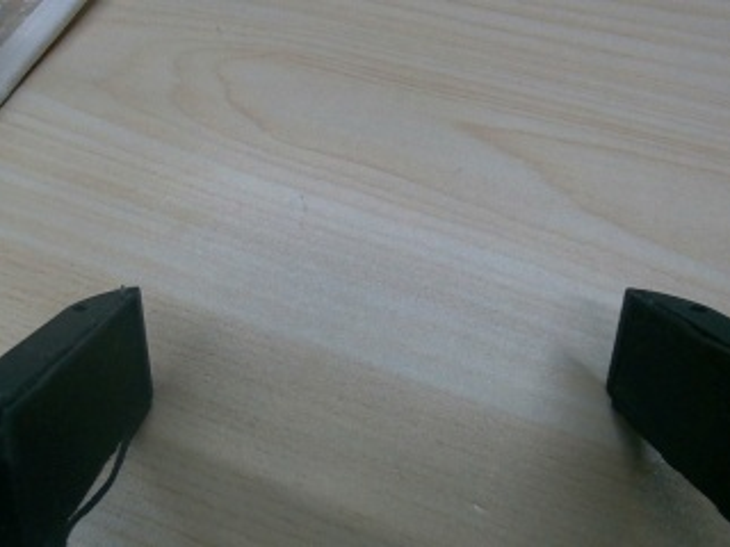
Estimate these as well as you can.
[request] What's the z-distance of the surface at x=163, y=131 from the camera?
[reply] Roughly 12.8 cm from the viewpoint.
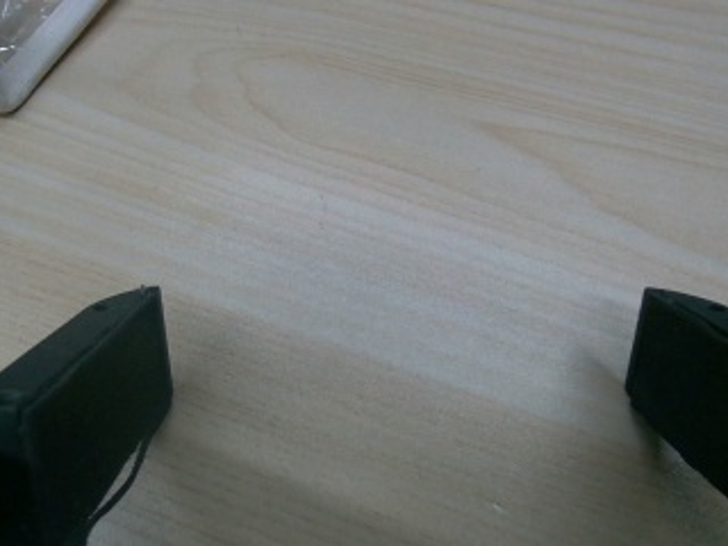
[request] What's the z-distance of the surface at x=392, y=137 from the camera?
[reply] Roughly 13.0 cm from the viewpoint.
